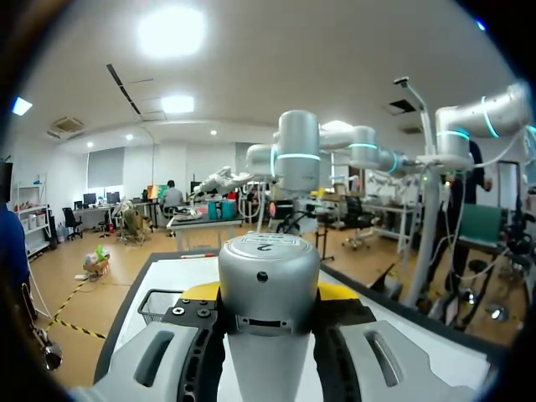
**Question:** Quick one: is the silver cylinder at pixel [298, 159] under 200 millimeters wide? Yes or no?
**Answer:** yes

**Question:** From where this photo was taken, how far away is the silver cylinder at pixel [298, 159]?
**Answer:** 364 millimeters

